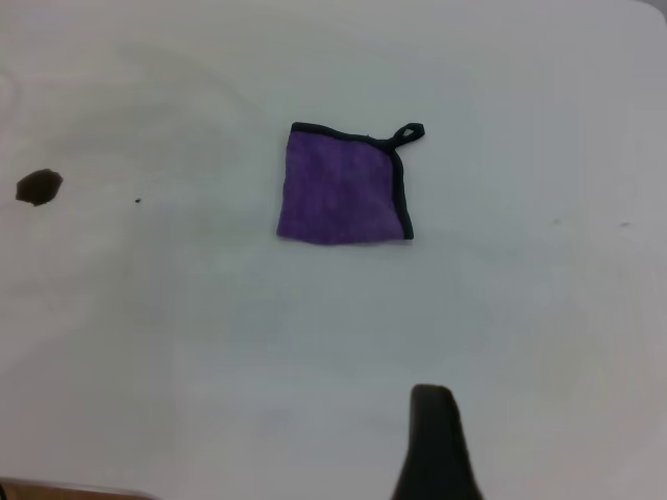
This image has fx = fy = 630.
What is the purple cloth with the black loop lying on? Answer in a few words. A white, flat surface
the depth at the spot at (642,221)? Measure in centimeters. 55.8 centimeters
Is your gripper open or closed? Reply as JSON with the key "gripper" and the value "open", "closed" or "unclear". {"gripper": "unclear"}
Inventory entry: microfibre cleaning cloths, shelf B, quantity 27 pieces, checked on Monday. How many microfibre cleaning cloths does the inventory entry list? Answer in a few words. 27 pieces
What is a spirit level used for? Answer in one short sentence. A spirit level is used to check whether a surface is horizontal or vertical.
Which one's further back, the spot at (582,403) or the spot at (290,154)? the spot at (290,154)
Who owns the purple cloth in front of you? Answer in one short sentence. I can't tell from the photo who owns the cloth.
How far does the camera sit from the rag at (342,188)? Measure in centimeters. 56.1 centimeters
